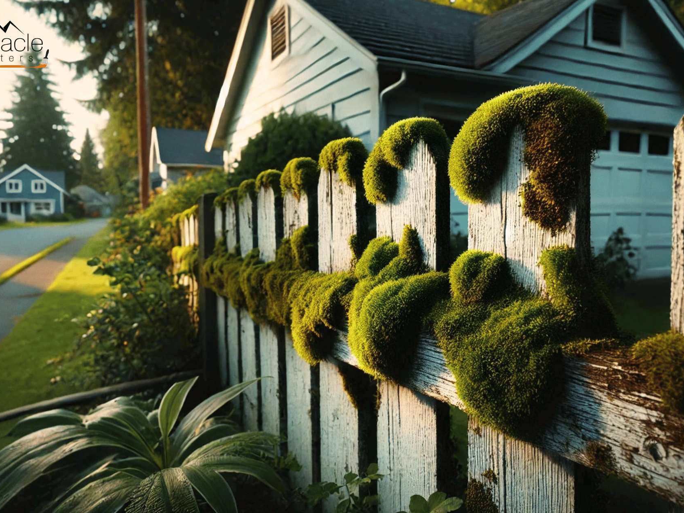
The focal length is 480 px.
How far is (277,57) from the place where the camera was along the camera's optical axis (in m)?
8.74

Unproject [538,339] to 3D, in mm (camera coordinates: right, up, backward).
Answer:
(359, -152, -877)

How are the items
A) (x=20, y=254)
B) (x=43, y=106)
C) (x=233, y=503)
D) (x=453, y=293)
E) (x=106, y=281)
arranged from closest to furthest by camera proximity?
1. (x=453, y=293)
2. (x=233, y=503)
3. (x=106, y=281)
4. (x=20, y=254)
5. (x=43, y=106)

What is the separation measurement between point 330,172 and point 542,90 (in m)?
0.81

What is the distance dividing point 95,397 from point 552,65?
7356 millimetres

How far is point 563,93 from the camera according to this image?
0.88 metres

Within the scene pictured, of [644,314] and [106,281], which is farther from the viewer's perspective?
[106,281]

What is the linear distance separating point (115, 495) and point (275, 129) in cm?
522

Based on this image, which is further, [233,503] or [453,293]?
[233,503]

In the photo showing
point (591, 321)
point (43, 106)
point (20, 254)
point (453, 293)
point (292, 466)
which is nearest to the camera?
point (591, 321)

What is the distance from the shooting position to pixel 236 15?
58.3 feet

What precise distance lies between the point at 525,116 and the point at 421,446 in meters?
0.89

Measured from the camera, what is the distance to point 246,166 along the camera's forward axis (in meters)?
5.81

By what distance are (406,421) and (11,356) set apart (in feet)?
17.1

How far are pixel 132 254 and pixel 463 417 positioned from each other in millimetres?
3219

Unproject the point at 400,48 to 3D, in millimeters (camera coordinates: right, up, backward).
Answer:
(739, 2655, -6112)

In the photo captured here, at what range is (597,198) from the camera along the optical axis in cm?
778

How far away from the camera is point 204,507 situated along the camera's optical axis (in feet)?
6.00

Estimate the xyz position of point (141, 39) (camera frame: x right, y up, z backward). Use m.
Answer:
(-4.66, 5.03, -11.14)

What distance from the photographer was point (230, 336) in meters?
2.95

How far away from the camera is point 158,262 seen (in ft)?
15.8

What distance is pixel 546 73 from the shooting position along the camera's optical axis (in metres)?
7.18

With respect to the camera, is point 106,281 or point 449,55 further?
point 106,281
